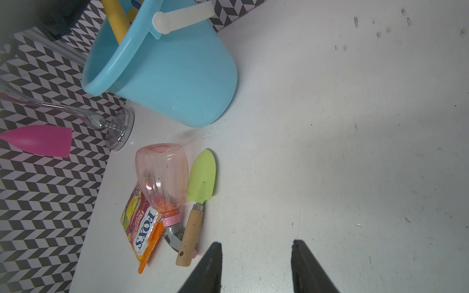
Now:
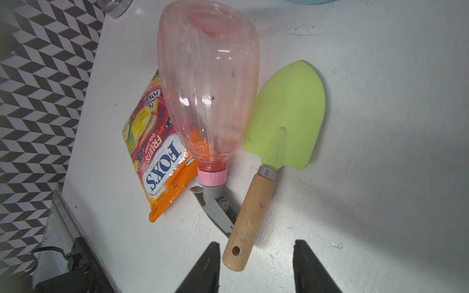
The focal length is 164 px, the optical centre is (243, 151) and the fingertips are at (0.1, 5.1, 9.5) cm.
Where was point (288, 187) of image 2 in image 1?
[210, 211]
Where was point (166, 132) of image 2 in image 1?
[146, 206]
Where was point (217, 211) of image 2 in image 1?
[176, 241]
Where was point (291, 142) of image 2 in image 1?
[207, 187]
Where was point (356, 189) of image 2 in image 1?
[235, 198]
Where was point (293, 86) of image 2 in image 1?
[204, 161]
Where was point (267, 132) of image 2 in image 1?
[197, 186]
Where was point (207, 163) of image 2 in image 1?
[166, 211]
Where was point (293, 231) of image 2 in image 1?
[215, 235]
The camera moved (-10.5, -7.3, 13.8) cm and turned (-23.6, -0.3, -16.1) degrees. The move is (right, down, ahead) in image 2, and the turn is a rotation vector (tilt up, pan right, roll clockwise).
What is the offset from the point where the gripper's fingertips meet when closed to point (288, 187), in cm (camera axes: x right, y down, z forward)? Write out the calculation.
Same point in image 1: (210, 211)
Lens distortion: small
Corrected for the turn = (210, 211) rotated by (23.6, 0.3, 16.1) degrees = (207, 131)
Disparity in x = 207 − 288 = -81 px
Pixels from centre = 207 − 243 = -36 px
Depth = (focal length × move right − pixels from centre × move ahead) / disparity = (164 × (-10.5) − (-36) × 13.8) / (-81) = (-1722 − (-496.8)) / (-81) = -1225.2 / (-81) = 15.1 cm
Right of the camera ≈ 4.1 cm
Down from the camera ≈ 3.1 cm
Offset = (right, down, depth) − fingertips = (4.1, 3.1, 15.1) − (0.1, 5.1, 9.5) = (4.0, -2.0, 5.6) cm
Between the fingers? no
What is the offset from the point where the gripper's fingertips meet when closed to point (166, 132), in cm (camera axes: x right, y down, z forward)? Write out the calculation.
Same point in image 1: (146, 206)
Lens distortion: small, but non-square pixels can throw off triangulation
Depth by eye ≈ 20.7 cm
Right of the camera = (x − centre x) × depth / focal length = (166 − 243) × 20.7 / 164 = -9.7 cm
Down from the camera = (y − centre y) × depth / focal length = (132 − 151) × 20.7 / 164 = -2.4 cm
Offset = (right, down, depth) − fingertips = (-9.7, -2.4, 20.7) − (0.1, 5.1, 9.5) = (-9.8, -7.5, 11.2) cm
Between the fingers? no
